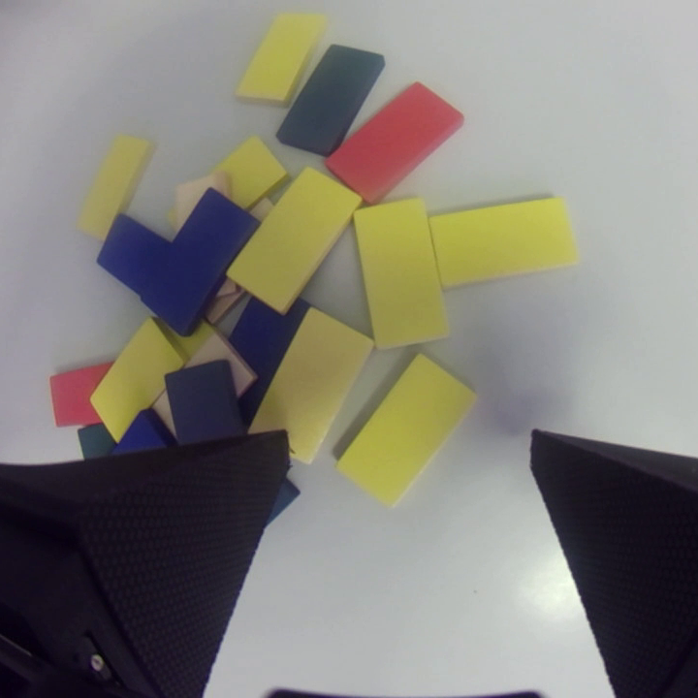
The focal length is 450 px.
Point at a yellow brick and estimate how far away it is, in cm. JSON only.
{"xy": [426, 405], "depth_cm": 12.4}
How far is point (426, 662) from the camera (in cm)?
12.3
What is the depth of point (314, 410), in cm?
12.2
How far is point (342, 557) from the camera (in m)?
0.127
